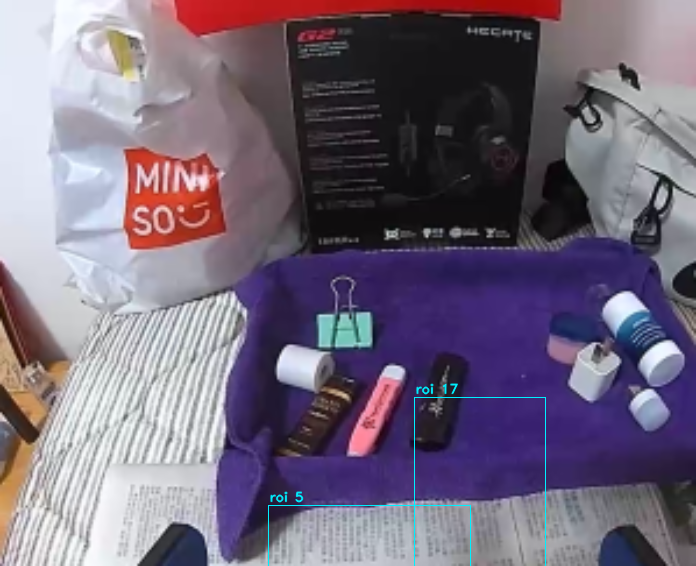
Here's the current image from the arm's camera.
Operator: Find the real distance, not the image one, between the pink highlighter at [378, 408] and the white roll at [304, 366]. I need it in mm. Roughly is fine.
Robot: 59 mm
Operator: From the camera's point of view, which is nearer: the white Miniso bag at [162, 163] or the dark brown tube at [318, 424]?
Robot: the dark brown tube
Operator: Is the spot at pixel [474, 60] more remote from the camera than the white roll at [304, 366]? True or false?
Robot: true
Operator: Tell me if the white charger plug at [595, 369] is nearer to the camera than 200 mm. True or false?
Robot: false
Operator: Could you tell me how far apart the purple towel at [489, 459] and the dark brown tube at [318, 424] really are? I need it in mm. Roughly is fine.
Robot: 113 mm
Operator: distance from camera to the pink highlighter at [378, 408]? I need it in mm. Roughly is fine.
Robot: 296 mm
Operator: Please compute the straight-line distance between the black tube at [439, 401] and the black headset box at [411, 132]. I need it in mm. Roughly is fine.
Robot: 239 mm
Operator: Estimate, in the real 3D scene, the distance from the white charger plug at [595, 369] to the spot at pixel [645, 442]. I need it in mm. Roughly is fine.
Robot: 67 mm
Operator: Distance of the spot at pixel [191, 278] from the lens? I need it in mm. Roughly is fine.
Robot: 419 mm
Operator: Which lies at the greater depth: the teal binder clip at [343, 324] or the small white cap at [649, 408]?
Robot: the teal binder clip
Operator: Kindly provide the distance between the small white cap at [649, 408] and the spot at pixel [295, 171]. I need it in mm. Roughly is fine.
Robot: 367 mm
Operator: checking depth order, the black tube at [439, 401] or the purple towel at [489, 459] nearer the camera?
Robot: the purple towel
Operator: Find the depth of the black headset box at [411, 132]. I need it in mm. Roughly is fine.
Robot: 409 mm
